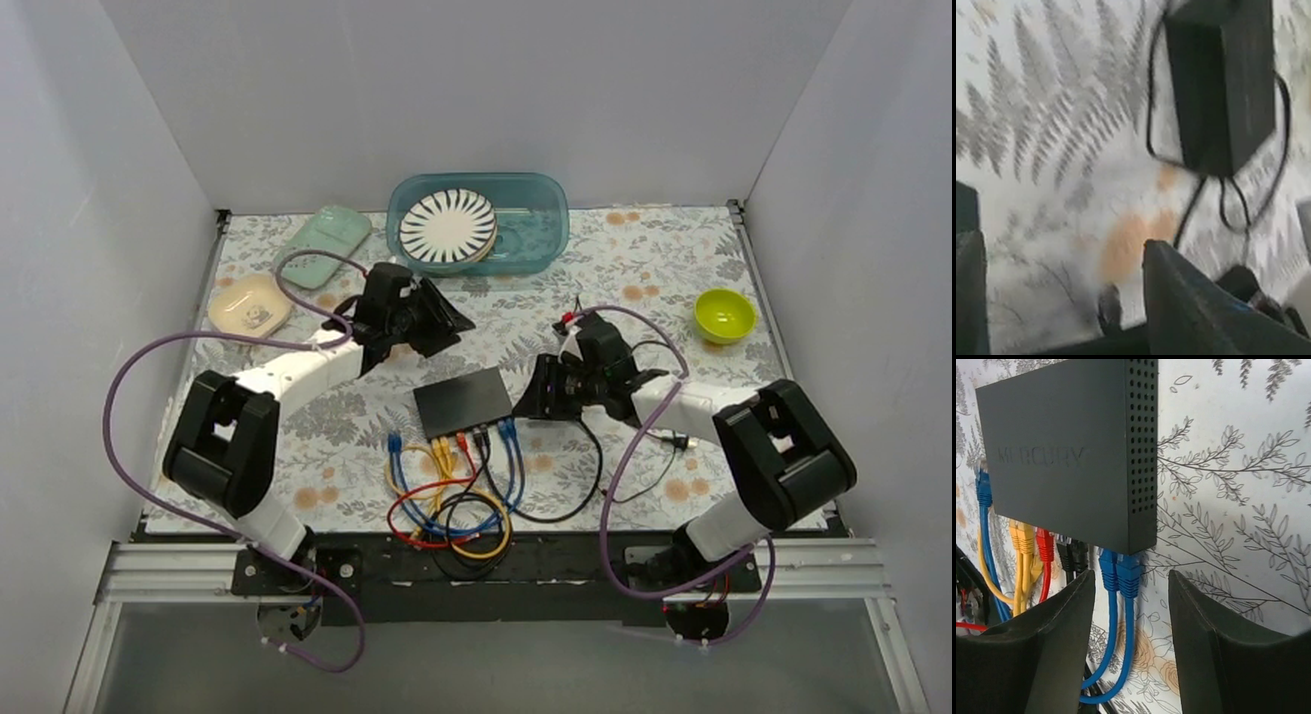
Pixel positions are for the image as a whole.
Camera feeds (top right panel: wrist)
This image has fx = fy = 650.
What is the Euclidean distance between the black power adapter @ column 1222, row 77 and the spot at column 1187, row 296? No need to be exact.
27 centimetres
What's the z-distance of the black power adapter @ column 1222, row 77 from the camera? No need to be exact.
36 centimetres
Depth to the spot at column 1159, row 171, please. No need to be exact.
40 centimetres
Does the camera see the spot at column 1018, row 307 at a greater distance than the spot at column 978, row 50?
Yep
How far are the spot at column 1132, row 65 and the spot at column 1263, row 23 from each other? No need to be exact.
8 centimetres
